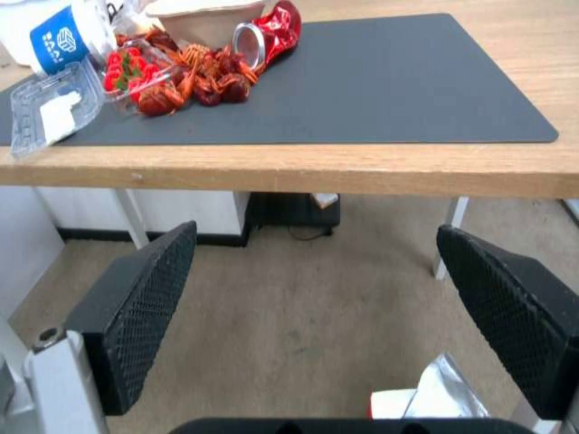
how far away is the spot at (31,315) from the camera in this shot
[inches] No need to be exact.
Roughly 45 in
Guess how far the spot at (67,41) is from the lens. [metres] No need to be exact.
Roughly 0.46 m
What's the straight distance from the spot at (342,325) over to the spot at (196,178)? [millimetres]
Roughly 816 mm
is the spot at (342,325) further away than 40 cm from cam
Yep
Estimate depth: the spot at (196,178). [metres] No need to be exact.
Roughly 0.29 m
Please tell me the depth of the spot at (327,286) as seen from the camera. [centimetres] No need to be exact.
Roughly 110 cm
